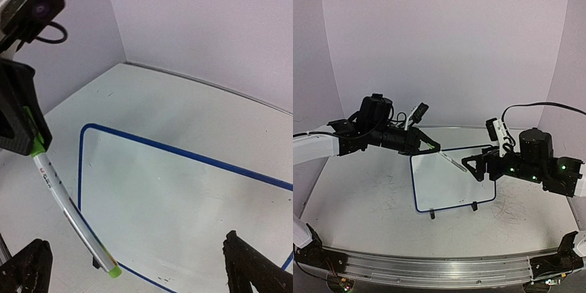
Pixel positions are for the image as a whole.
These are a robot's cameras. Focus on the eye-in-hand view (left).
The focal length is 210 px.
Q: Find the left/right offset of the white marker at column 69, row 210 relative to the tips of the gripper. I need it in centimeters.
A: left 4.4cm
